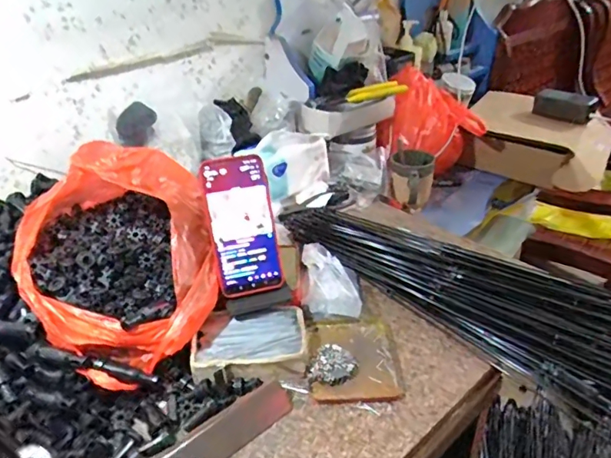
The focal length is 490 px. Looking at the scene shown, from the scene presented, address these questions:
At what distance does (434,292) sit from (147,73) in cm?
60.7

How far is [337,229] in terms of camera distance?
0.75m

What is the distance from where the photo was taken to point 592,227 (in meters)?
1.60

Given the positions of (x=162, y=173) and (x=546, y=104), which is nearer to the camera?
(x=162, y=173)

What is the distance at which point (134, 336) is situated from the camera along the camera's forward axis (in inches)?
20.32

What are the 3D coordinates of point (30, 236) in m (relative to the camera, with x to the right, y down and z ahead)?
(-0.310, 0.008, 0.549)

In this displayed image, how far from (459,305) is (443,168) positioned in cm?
49.4

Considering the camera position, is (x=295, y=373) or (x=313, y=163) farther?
(x=313, y=163)

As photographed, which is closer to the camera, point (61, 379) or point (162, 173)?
point (61, 379)

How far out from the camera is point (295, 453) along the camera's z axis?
18.79 inches

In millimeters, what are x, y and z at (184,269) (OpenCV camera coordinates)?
(-138, 46, 556)

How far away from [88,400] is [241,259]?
0.720 feet

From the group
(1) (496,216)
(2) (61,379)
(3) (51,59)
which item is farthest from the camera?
(1) (496,216)

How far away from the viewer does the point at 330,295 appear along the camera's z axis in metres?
0.62

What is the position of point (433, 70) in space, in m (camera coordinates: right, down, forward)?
(0.356, -0.440, 1.353)

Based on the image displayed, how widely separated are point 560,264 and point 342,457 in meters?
1.27

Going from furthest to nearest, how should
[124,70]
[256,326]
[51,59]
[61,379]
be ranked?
[124,70] > [51,59] > [256,326] > [61,379]

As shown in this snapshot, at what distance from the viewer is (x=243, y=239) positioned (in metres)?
0.59

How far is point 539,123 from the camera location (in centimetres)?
114.7

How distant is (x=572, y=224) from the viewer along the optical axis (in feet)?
5.29

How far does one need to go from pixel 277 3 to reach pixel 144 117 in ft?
1.54

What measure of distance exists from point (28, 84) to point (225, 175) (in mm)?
375

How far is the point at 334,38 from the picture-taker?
1.12m
